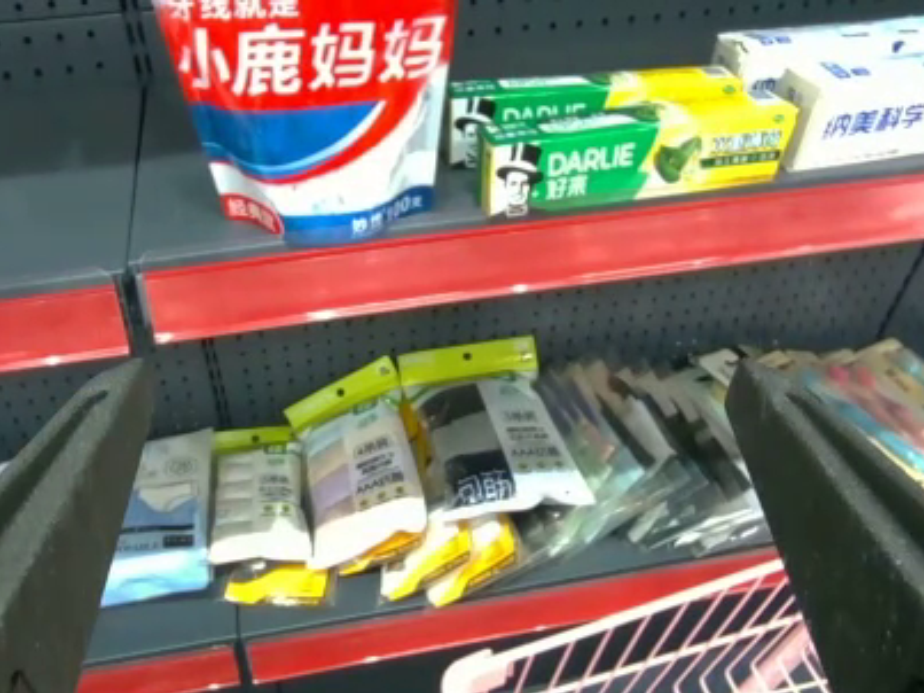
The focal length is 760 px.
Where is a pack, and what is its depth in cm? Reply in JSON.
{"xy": [312, 76], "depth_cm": 37.3}
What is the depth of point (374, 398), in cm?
85.6
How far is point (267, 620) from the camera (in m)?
0.742
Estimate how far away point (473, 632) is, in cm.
76.4
